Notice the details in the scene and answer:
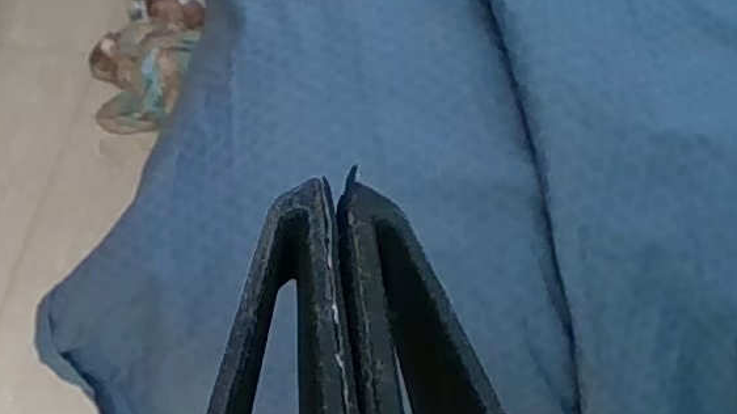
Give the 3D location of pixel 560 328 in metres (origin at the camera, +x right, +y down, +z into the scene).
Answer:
(0.073, 0.047, 0.340)

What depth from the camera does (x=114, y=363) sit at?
1.262ft

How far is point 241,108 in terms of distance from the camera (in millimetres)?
353

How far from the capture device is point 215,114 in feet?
1.162

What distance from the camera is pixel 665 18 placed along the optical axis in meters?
0.385

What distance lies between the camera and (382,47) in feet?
1.190

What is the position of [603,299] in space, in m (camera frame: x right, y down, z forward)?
(0.087, 0.035, 0.332)

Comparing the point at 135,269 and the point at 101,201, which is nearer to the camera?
the point at 135,269

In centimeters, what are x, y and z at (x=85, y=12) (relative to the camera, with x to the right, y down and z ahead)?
(-43.6, -30.0, 128.2)

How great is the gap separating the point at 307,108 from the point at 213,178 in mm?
48

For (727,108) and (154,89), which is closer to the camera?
(727,108)

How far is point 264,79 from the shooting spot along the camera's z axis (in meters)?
0.357

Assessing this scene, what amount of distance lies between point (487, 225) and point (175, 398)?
0.162 m

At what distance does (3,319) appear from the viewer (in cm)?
92.6

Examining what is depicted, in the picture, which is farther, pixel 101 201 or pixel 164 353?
pixel 101 201

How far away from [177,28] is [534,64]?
0.909 m

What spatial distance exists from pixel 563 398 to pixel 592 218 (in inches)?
3.00

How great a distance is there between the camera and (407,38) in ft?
1.199

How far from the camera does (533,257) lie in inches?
13.26

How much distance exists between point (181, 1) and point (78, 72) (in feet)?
0.592

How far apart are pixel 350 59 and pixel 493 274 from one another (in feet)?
0.347
